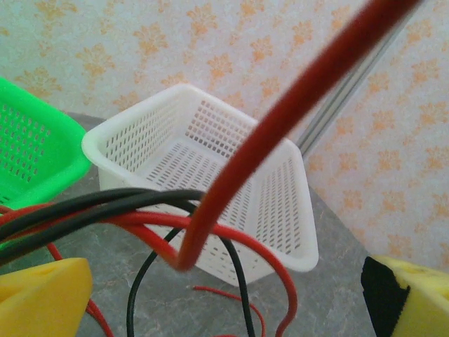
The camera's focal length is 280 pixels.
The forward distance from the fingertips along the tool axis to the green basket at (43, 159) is 7.5 inches.
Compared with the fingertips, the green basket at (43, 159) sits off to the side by 7.5 inches to the left.
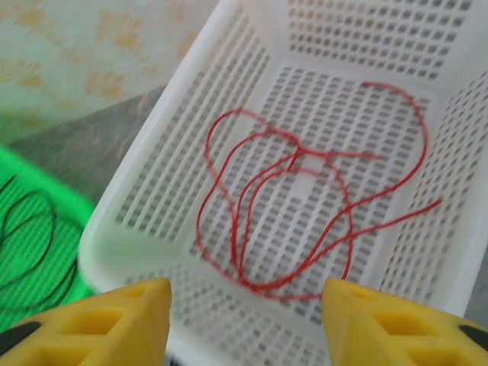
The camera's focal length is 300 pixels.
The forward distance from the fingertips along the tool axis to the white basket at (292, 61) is 12.9 inches.
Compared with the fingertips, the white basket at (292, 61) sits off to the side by 2.2 inches to the right.
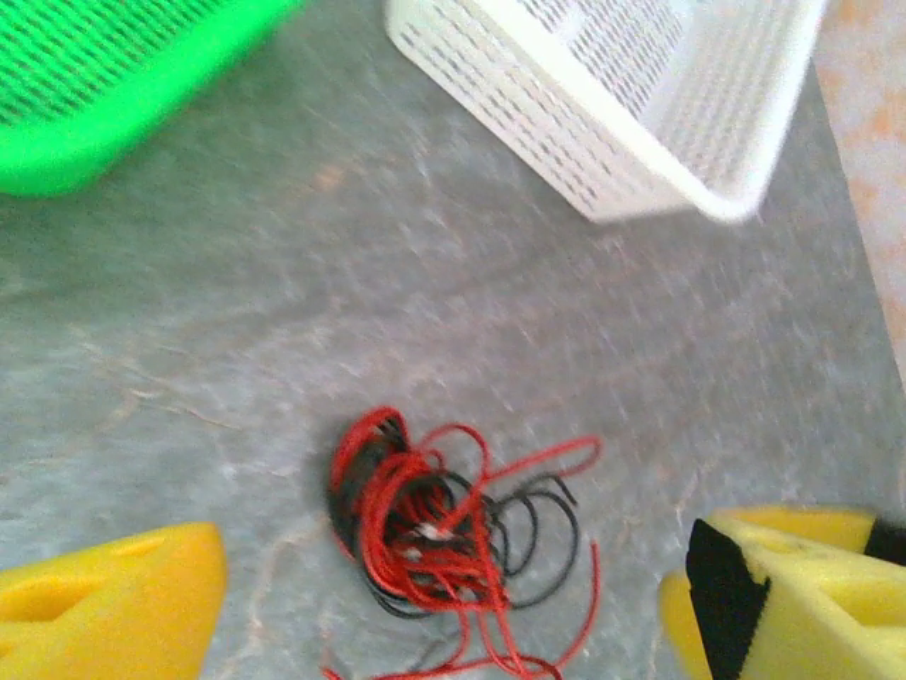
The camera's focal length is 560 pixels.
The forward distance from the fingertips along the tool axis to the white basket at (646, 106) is 16.4 inches.
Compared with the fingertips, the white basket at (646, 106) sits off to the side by 6.0 inches to the right.
